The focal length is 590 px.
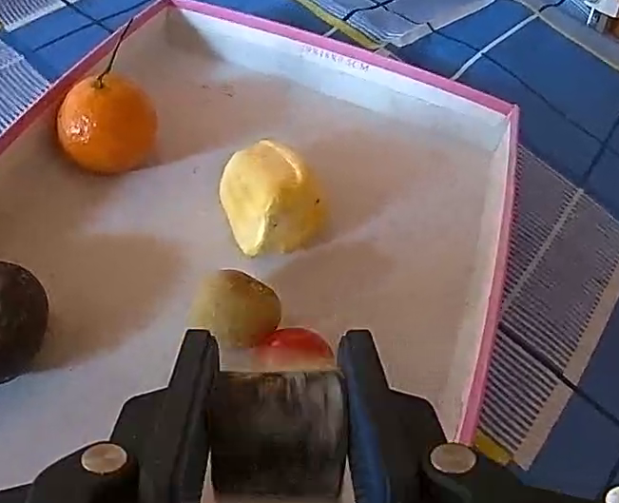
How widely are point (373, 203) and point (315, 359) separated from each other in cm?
9.4

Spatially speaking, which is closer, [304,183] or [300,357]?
[300,357]

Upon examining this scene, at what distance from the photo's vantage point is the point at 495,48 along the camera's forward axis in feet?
1.129

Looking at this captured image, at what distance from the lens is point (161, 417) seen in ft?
0.299

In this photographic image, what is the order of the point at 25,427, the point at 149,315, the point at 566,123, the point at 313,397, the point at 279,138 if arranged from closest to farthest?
the point at 313,397
the point at 25,427
the point at 149,315
the point at 279,138
the point at 566,123

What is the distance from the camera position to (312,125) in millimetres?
272

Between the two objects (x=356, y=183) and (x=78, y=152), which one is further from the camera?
(x=356, y=183)

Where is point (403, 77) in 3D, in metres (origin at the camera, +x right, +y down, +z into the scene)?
(0.045, -0.082, 0.266)

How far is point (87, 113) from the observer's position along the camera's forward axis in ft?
0.696

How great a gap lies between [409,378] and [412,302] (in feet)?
0.105

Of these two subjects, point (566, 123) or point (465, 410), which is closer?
point (465, 410)

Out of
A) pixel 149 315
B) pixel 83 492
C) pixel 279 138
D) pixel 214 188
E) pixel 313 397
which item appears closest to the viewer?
pixel 83 492

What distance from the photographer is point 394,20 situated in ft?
1.136

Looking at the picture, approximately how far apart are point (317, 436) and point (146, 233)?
140mm

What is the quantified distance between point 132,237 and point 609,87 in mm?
324

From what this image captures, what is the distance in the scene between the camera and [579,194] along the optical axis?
28.1cm

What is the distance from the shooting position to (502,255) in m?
0.202

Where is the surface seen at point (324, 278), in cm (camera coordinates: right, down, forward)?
(0.6, 1.0, 22.0)

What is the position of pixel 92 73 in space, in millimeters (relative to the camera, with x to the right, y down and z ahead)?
(-98, -79, 242)

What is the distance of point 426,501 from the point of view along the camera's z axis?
0.077 meters

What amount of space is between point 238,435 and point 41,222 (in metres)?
0.150

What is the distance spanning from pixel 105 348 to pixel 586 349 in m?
0.189

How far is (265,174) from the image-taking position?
21.0 cm
